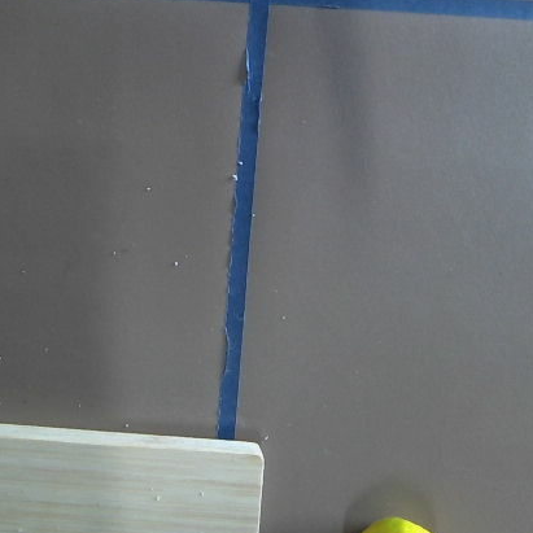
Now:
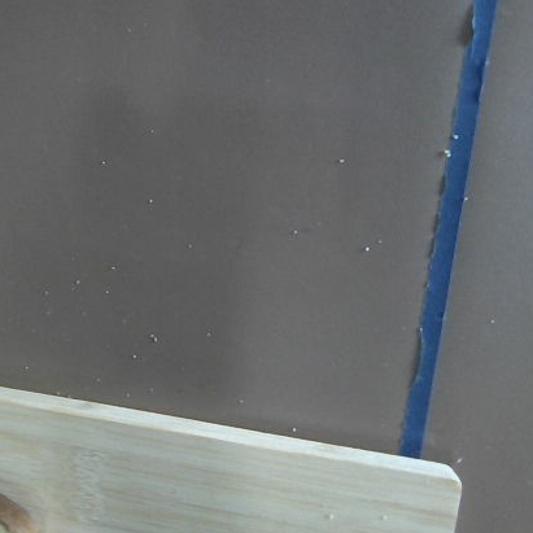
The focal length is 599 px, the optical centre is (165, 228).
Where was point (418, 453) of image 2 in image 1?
[232, 435]
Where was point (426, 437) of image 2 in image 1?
[237, 421]
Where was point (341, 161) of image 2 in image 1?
[148, 189]
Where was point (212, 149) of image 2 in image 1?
[35, 184]
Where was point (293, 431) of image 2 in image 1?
[126, 426]
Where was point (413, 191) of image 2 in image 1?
[209, 211]
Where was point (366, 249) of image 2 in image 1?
[175, 264]
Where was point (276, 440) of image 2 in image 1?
[110, 436]
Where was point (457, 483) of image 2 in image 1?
[259, 457]
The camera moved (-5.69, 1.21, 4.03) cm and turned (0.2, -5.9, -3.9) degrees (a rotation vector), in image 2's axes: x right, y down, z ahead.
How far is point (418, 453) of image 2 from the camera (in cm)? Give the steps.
Same point in image 1: (232, 435)
Lens distortion: small
With the camera's turn undone = (232, 435) rotated by (-0.2, 5.9, 3.9) degrees = (281, 447)
Parallax in x = 281 - 418 = -137 px
Pixels from centre = 281 - 165 = 116 px
Depth = (focal length * move right - pixels from centre * move ahead) / parallax = (599 * (-5.69) - 116 * 4.03) / (-137) = (-3408.31 - 467.48) / (-137) = -3875.79 / (-137) = 28.3 cm
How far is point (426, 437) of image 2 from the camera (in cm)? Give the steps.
Same point in image 1: (237, 421)
Lens distortion: small
With the camera's turn undone = (237, 421) rotated by (-0.2, 5.9, 3.9) degrees = (287, 433)
Parallax in x = 287 - 426 = -139 px
Pixels from centre = 287 - 165 = 122 px
Depth = (focal length * move right - pixels from centre * move ahead) / parallax = (599 * (-5.69) - 122 * 4.03) / (-139) = (-3408.31 - 491.66) / (-139) = -3899.97 / (-139) = 28.1 cm
